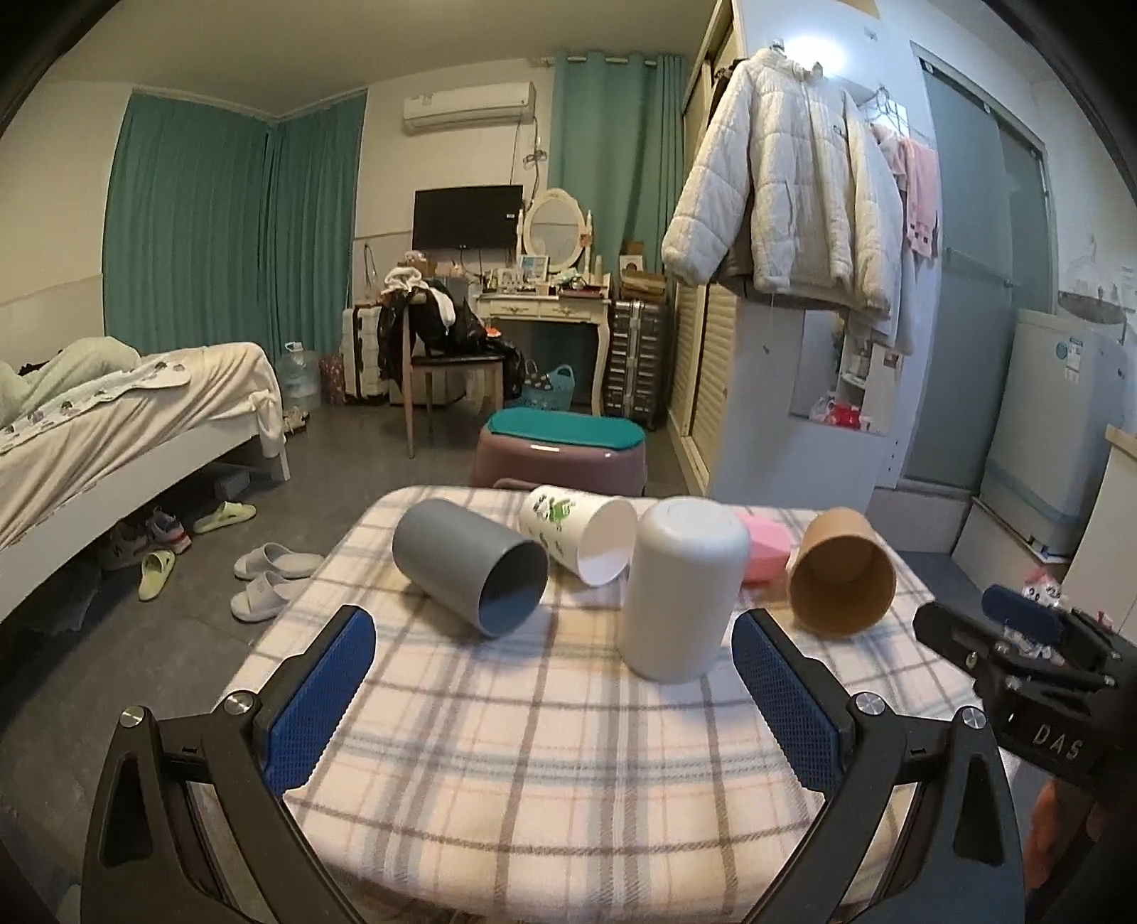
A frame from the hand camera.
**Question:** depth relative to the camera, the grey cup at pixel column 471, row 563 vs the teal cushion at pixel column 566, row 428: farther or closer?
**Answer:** closer

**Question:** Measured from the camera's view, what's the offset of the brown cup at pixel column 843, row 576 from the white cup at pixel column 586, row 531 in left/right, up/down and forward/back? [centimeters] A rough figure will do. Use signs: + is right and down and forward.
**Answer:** 23, 5, 1

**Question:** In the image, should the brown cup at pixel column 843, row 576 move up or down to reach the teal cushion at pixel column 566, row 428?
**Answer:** up

